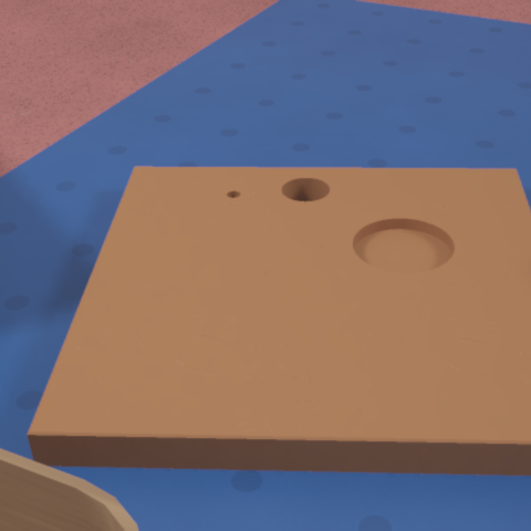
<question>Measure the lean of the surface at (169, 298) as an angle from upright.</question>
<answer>90°</answer>
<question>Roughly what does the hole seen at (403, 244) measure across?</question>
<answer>30 millimetres</answer>
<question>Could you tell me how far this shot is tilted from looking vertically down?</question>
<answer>56°</answer>
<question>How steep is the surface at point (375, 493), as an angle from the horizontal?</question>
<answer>0°</answer>
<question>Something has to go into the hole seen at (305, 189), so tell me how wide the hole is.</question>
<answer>16 millimetres</answer>
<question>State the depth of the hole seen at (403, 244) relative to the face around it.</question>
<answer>4 millimetres</answer>
